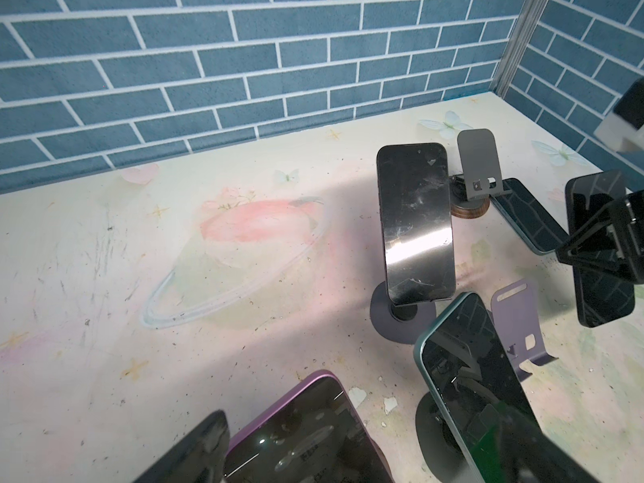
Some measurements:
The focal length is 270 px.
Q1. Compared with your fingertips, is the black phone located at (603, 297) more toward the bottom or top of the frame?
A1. Top

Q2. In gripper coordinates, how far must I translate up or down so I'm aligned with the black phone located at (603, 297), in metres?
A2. 0.061 m down

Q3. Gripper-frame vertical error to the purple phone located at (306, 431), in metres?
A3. 0.058 m down

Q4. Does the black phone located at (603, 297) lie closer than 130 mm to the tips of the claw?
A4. No

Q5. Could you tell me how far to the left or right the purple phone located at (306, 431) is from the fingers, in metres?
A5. 0.028 m to the left

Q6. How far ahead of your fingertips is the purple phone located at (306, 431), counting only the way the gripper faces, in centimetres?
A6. 3.5 cm

